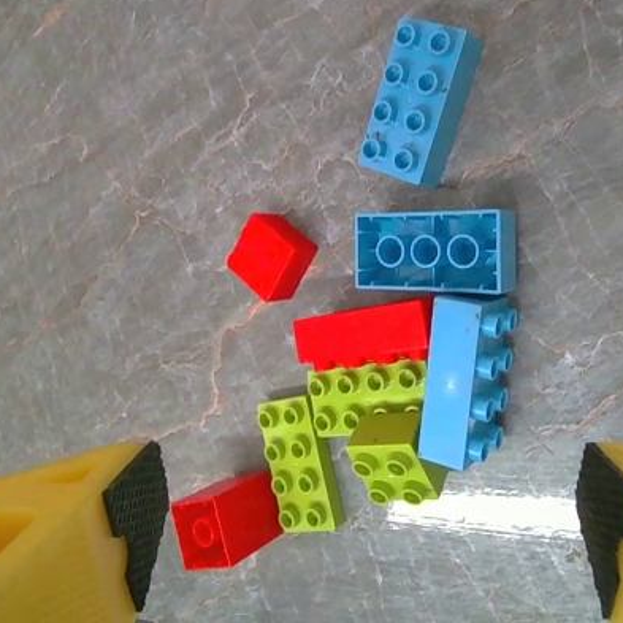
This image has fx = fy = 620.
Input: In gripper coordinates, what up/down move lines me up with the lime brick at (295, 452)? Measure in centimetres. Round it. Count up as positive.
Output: -15
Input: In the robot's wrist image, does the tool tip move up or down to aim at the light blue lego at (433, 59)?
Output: up
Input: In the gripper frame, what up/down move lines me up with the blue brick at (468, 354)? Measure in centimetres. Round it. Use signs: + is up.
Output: -7
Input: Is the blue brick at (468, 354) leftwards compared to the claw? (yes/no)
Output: No.
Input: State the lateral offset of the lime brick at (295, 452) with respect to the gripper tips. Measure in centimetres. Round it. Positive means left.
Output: 4
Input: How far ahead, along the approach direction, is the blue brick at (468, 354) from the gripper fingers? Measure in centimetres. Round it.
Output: 12
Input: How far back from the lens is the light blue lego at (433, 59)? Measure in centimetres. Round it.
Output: 25
